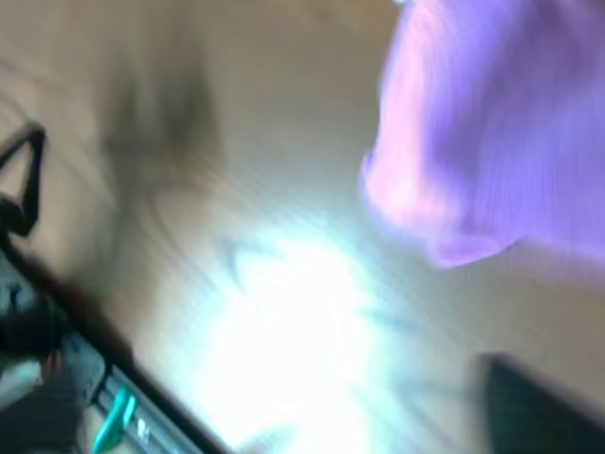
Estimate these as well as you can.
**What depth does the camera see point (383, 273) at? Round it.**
approximately 15 inches

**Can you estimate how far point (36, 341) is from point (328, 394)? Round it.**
approximately 12 inches

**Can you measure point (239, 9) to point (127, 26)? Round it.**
approximately 6 inches

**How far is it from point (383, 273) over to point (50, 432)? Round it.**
approximately 13 inches

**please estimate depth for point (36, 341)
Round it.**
approximately 19 inches

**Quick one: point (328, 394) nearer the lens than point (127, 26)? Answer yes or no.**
yes

